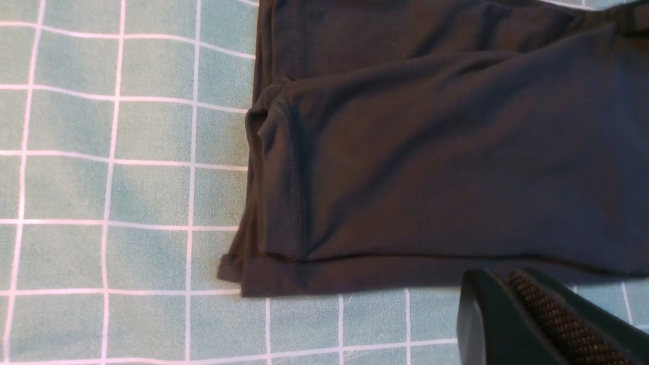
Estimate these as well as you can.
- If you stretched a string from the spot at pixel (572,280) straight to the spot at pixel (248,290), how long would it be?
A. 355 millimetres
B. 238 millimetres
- B.
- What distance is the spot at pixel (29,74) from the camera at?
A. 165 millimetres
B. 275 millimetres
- B.
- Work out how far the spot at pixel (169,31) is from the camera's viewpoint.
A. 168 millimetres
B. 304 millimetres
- B.
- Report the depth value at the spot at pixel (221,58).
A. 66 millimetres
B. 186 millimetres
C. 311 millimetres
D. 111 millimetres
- C.
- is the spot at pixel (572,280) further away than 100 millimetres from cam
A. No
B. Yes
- B.
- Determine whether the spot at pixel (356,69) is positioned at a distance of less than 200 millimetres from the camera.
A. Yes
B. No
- B.
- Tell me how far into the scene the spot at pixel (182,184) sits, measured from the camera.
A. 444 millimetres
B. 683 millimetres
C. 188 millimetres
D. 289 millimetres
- D.
